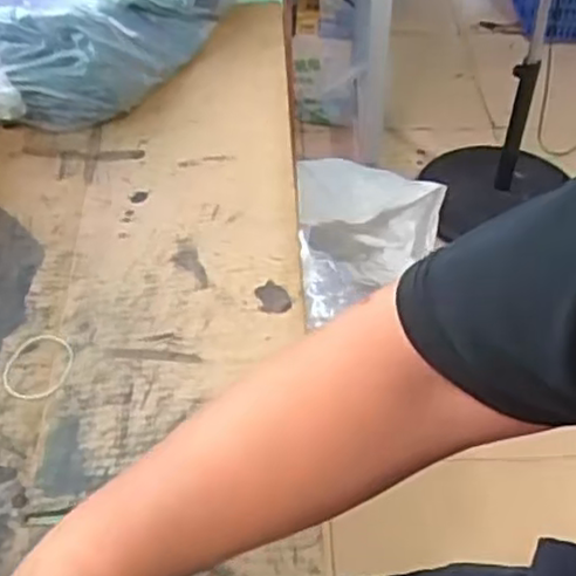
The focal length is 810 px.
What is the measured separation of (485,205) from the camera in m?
1.83

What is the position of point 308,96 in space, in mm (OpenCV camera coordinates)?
(51, -469, 2010)

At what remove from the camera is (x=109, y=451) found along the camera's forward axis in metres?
0.56

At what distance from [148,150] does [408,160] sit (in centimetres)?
138.0

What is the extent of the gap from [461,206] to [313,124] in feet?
1.46

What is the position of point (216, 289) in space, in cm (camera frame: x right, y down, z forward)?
(-5.8, 0.2, 65.6)

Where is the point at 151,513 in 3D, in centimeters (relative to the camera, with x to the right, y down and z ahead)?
(-5.8, 9.6, 34.4)

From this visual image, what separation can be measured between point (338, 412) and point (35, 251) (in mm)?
445

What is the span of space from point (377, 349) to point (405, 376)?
0.70 inches

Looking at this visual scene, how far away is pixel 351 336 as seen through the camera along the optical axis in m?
0.35

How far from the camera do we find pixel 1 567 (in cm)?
51.4

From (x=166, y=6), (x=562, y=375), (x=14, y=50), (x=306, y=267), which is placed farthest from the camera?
(x=166, y=6)

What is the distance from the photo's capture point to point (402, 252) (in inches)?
58.90

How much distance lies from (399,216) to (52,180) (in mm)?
830

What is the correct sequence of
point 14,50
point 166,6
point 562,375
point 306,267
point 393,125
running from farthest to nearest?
point 393,125, point 166,6, point 14,50, point 306,267, point 562,375

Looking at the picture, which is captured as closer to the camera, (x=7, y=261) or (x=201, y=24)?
(x=7, y=261)

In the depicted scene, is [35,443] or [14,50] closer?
[35,443]

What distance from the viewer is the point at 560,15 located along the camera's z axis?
7.353 feet

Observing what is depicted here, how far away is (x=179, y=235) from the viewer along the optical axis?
703 mm

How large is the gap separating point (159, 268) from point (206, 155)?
154 mm

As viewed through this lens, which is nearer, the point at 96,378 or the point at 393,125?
the point at 96,378

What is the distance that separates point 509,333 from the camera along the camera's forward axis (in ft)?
1.01

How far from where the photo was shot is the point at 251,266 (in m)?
0.67
